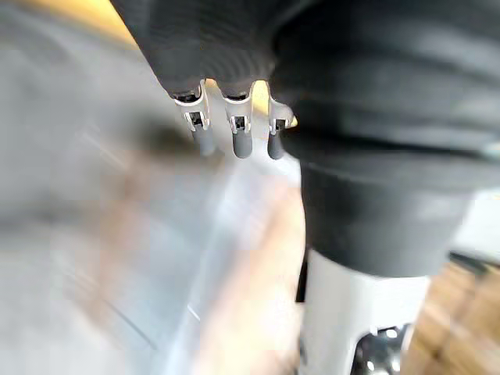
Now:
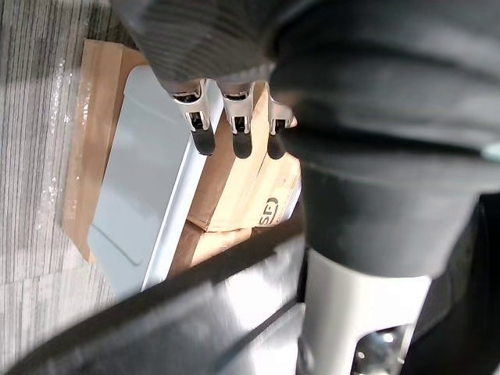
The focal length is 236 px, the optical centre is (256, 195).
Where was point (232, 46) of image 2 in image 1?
on the gripper
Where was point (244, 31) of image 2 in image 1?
on the gripper
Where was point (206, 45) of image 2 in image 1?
on the gripper
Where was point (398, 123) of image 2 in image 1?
on the gripper
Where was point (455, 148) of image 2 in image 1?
on the gripper
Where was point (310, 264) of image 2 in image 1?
on the gripper
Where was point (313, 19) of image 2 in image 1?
on the gripper
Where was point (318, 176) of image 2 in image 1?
on the gripper
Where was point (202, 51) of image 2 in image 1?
on the gripper
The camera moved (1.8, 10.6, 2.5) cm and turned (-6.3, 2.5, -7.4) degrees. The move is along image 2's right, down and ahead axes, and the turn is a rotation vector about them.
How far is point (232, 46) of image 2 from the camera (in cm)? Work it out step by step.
Match in image 1: it moves with the camera, so can't triangulate
Depth ≈ 6.9 cm
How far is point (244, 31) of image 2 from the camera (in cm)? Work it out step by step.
Match in image 1: it moves with the camera, so can't triangulate
Depth ≈ 6.2 cm
